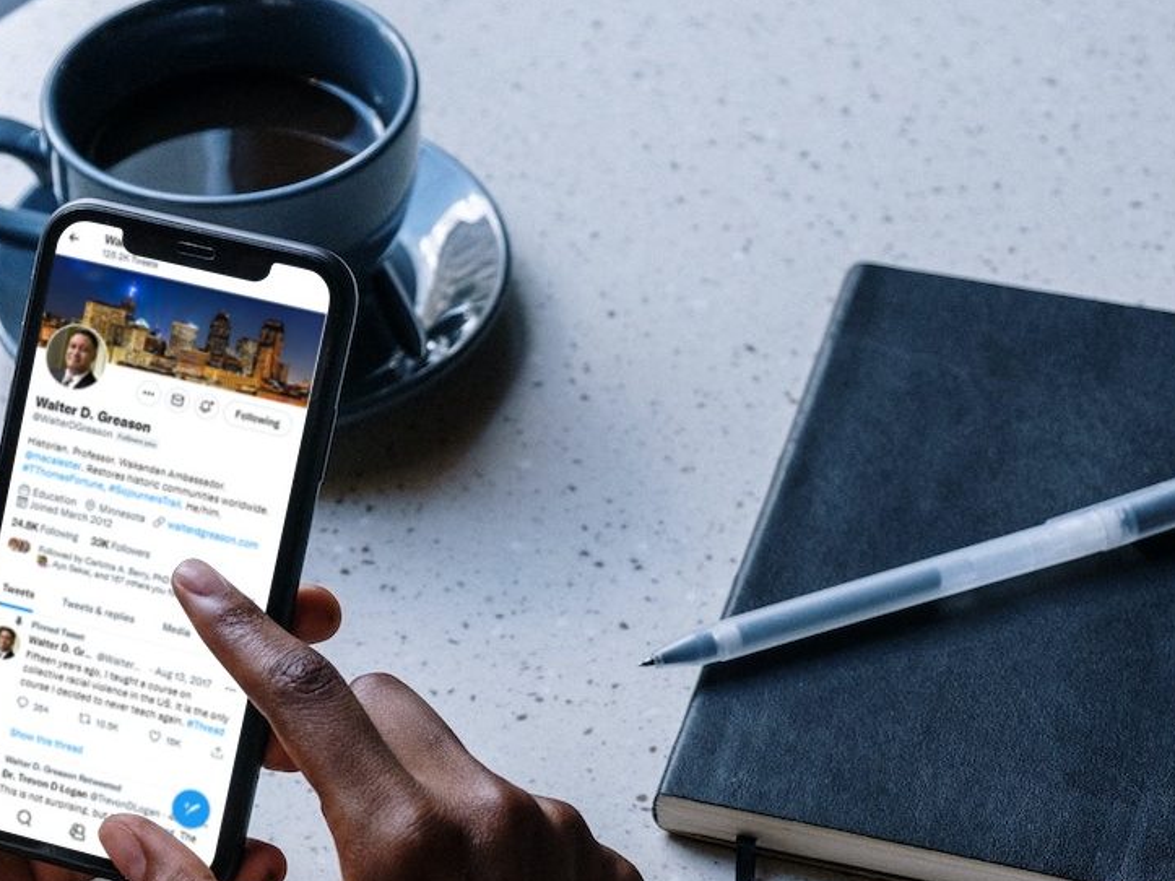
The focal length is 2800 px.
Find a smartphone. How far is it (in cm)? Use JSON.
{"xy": [122, 509], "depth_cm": 61.7}
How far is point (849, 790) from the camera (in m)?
0.61
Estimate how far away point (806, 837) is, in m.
0.61
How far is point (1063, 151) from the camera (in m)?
0.75
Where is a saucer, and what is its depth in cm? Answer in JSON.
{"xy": [397, 298], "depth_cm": 70.2}
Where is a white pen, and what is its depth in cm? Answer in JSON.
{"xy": [949, 571], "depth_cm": 64.0}
